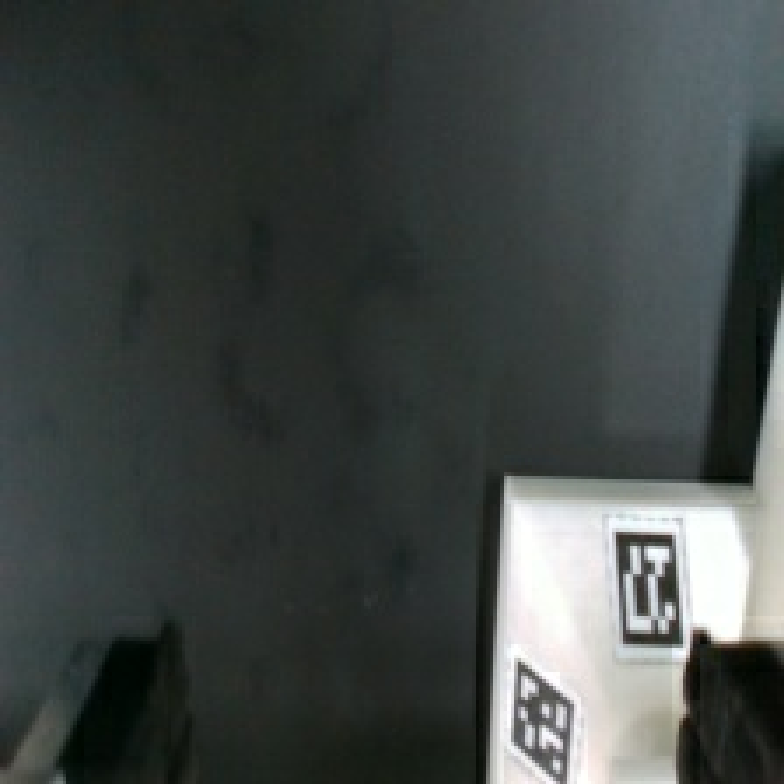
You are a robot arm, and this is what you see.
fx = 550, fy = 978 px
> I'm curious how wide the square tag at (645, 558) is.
0.9 in.
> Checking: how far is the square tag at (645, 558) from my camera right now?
7.0 in.
